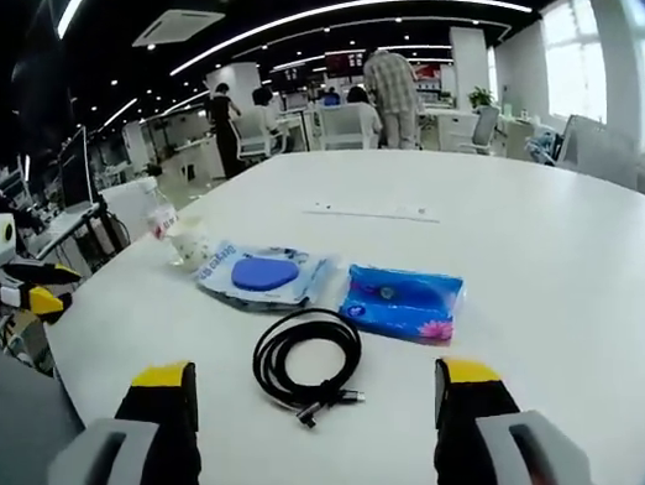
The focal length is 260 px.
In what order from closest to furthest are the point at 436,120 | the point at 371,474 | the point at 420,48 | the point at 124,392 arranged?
the point at 371,474 < the point at 124,392 < the point at 436,120 < the point at 420,48

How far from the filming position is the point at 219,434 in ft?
0.571

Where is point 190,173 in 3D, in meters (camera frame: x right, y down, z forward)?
(-2.578, -1.384, 4.574)

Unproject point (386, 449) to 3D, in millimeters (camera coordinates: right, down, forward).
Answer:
(52, 161, 153)

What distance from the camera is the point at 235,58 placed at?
4.663 meters

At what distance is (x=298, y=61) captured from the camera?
16.428 feet

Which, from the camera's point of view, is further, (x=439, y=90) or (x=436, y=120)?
(x=439, y=90)

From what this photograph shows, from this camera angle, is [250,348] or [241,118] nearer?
[250,348]

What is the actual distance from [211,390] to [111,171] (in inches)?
254.11

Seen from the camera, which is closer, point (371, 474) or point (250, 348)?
point (371, 474)

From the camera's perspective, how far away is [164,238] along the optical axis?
0.414 m

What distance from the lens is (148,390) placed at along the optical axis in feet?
0.233

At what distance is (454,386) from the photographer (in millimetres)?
70

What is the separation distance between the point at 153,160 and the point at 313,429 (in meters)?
6.279

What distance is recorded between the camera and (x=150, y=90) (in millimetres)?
4297

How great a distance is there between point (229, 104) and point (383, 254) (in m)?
3.543

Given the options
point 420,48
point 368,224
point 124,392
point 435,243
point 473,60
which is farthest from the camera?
point 420,48

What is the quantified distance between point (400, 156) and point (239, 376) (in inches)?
34.27

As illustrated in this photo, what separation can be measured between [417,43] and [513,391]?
21.373ft

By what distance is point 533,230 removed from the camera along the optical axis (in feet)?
1.226

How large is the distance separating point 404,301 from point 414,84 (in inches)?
102.60

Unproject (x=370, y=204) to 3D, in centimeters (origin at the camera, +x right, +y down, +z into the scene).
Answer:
(10.1, -8.1, 54.7)

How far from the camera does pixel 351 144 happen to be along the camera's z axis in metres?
2.422
